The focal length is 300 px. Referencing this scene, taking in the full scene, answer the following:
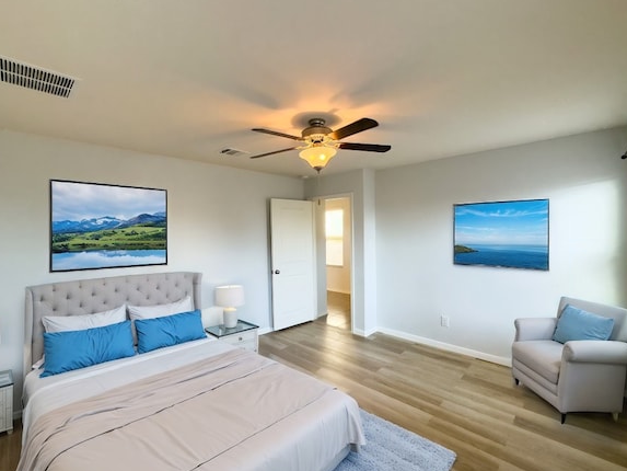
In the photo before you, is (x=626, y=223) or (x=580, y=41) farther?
(x=626, y=223)

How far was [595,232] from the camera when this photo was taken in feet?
10.1

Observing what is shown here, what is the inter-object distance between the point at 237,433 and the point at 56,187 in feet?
9.64

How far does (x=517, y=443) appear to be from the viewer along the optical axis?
2314mm

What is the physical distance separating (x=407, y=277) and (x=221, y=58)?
3785 millimetres

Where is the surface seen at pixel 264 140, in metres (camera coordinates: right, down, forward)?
(-0.52, -0.98, 3.11)

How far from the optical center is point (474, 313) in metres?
3.86

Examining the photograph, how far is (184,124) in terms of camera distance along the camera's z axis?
2.60 metres

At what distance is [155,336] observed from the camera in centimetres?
293

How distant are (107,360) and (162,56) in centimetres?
252

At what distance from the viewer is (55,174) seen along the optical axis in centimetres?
293

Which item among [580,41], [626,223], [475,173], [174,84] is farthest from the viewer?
[475,173]

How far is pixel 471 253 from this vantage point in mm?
3872

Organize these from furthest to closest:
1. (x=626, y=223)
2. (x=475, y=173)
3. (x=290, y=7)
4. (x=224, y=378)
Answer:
(x=475, y=173)
(x=626, y=223)
(x=224, y=378)
(x=290, y=7)

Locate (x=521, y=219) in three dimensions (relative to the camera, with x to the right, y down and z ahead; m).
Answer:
(2.37, -0.18, 3.49)

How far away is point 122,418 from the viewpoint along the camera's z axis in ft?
5.88

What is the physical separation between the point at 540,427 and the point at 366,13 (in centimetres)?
323

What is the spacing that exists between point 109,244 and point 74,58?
217 cm

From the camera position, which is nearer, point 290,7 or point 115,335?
point 290,7

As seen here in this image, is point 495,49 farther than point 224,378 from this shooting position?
No

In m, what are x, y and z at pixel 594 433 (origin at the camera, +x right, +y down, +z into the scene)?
(2.21, 1.56, 2.41)

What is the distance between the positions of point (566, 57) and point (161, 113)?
271cm

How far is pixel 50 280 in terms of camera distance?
2897mm
